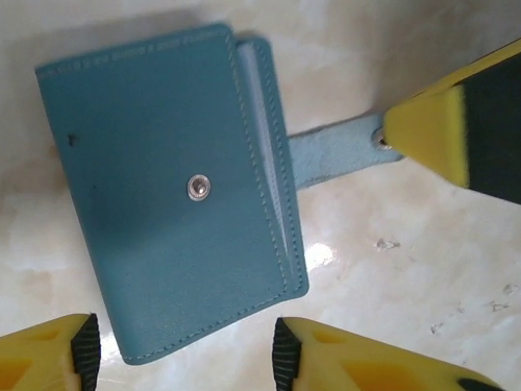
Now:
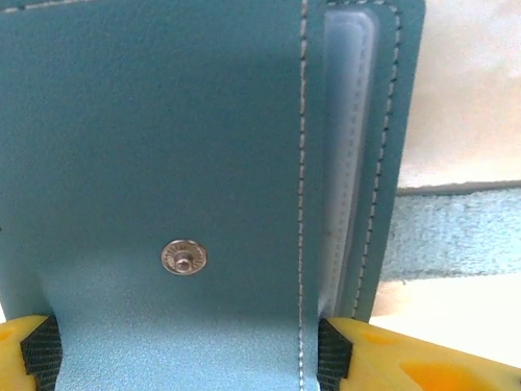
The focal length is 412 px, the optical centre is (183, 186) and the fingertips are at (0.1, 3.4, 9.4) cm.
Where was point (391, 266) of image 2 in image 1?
[298, 179]
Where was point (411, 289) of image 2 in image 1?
[312, 191]
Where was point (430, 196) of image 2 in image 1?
[303, 136]
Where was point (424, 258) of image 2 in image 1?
[312, 171]
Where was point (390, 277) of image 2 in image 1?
[300, 186]
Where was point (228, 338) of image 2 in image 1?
[231, 236]
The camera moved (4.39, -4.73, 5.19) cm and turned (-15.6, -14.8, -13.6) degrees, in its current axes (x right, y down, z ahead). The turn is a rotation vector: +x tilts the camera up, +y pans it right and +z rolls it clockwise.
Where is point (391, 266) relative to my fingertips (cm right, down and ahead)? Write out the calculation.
Match in image 1: (298, 179)
Lens distortion: small
Corrected for the turn = (298, 179) rotated by (15.6, 14.8, 13.6) degrees = (444, 102)
Shift in y = 102 − 266 = -164 px
Pixels from centre = 102 − 186 = -84 px
Depth = (focal length × move down − pixels from centre × move ahead) / shift = (412 × (-4.73) − (-84) × 5.19) / (-164) = (-1948.76 − (-435.96)) / (-164) = -1512.8 / (-164) = 9.2 cm
Right of the camera = (x − centre x) × depth / focal length = (391 − 183) × 9.2 / 412 = 4.6 cm
Down from the camera = (y − centre y) × depth / focal length = (266 − 186) × 9.2 / 412 = 1.8 cm
Offset = (right, down, depth) − fingertips = (4.6, 1.8, 9.2) − (0.1, 3.4, 9.4) = (4.5, -1.6, -0.2) cm
Would the fingertips close on that exact spot? maybe
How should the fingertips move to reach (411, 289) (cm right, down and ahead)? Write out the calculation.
Match in image 1: (312, 191)
Lens distortion: small
Corrected for the turn = (312, 191) rotated by (15.6, 14.8, 13.6) degrees = (456, 120)
Shift in y = 120 − 289 = -169 px
Pixels from centre = 120 − 186 = -66 px
Depth = (focal length × move down − pixels from centre × move ahead) / shift = (412 × (-4.73) − (-66) × 5.19) / (-169) = (-1948.76 − (-342.54)) / (-169) = -1606.22 / (-169) = 9.5 cm
Right of the camera = (x − centre x) × depth / focal length = (411 − 183) × 9.5 / 412 = 5.3 cm
Down from the camera = (y − centre y) × depth / focal length = (289 − 186) × 9.5 / 412 = 2.4 cm
Offset = (right, down, depth) − fingertips = (5.3, 2.4, 9.5) − (0.1, 3.4, 9.4) = (5.2, -1.0, 0.1) cm
Would the fingertips close on that exact spot? no
